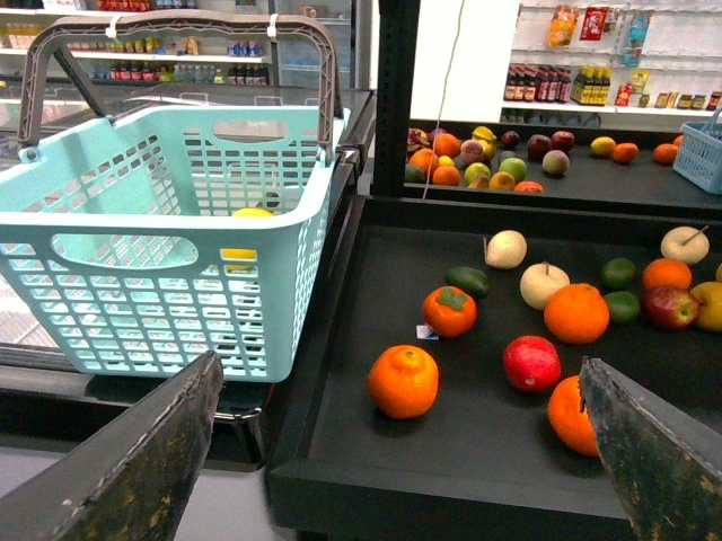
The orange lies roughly 44.6 cm from the fingertips.
